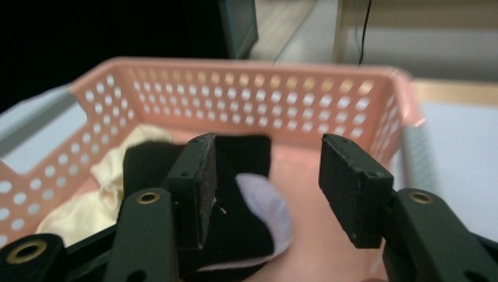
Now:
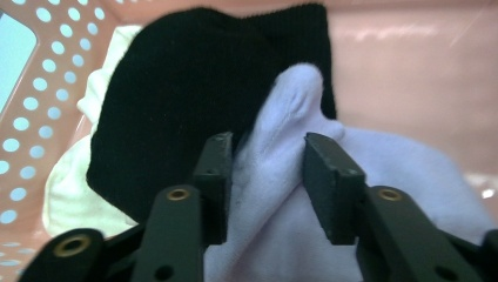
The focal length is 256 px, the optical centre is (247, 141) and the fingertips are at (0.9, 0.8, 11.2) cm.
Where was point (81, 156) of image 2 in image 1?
[83, 204]
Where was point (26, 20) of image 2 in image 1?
[87, 108]
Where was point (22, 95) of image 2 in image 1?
[61, 152]
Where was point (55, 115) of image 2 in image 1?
[73, 172]
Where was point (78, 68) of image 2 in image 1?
[102, 144]
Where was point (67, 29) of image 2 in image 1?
[107, 119]
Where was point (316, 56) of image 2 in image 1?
[260, 166]
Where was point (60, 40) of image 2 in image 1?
[100, 124]
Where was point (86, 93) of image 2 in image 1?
[101, 162]
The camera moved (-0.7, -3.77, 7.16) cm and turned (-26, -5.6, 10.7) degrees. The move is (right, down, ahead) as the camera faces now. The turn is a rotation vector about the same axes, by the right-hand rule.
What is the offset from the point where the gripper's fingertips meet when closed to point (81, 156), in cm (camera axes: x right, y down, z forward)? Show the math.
Match in image 1: (83, 204)
Lens distortion: small
Without the rotation = (83, 204) rotated by (26, 5.6, -10.7) degrees = (123, 111)
Parallax in y = 111 − 156 = -45 px
Pixels from centre = 111 − 141 = -30 px
Depth = (focal length × move down − pixels from centre × move ahead) / parallax = (256 × (-3.77) − (-30) × 7.16) / (-45) = (-965.12 − (-214.8)) / (-45) = -750.32 / (-45) = 16.7 cm
Right of the camera ≈ -11.0 cm
Down from the camera ≈ 1.0 cm
From the fingertips = (right, down, depth) − fingertips = (-11.0, 1.0, 16.7) − (0.9, 0.8, 11.2) = (-11.9, 0.2, 5.5) cm
Between the fingers? no
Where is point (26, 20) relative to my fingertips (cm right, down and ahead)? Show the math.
Match in image 1: (87, 108)
Lens distortion: small
Without the rotation = (87, 108) rotated by (26, 5.6, -10.7) degrees = (85, 14)
Parallax in x = 85 − 26 = 59 px
Pixels from centre = 85 − 247 = -162 px
Depth = (focal length × move right − pixels from centre × move ahead) / parallax = (256 × (-0.7) − (-162) × 7.16) / 59 = (-179.2 − (-1159.92)) / 59 = 980.72 / 59 = 16.6 cm
Right of the camera ≈ -14.5 cm
Down from the camera ≈ -7.9 cm
From the fingertips = (right, down, depth) − fingertips = (-14.5, -7.9, 16.6) − (0.9, 0.8, 11.2) = (-15.4, -8.7, 5.4) cm
Between the fingers? no
